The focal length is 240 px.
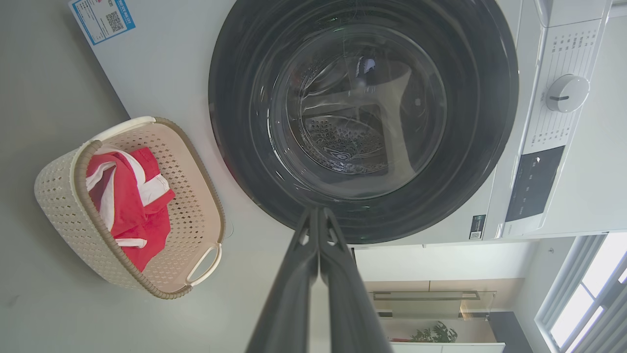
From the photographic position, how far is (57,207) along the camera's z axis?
0.248 metres

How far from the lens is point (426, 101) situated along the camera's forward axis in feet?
1.247

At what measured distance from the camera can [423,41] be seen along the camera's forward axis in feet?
1.072

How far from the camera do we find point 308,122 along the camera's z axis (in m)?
0.439

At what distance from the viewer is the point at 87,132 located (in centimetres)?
36.2

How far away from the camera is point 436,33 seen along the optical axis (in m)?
0.311

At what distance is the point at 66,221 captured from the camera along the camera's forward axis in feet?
0.840
